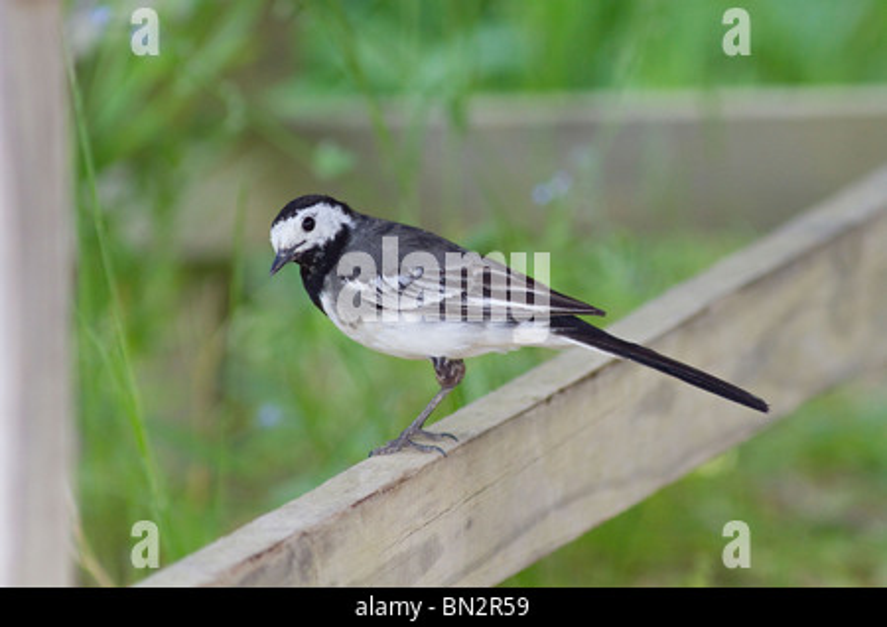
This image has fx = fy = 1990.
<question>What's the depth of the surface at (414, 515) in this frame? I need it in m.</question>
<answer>Roughly 0.583 m.</answer>
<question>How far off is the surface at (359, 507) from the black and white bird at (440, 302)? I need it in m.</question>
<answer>Best guess: 0.095 m.</answer>
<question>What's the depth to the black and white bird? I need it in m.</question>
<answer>0.627 m, roughly.</answer>
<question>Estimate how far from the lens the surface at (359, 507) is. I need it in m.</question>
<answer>The surface at (359, 507) sits about 0.555 m away.</answer>
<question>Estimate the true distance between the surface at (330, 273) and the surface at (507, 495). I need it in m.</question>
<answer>~0.091 m</answer>
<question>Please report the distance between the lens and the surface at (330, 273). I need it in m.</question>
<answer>That's 0.637 m.</answer>
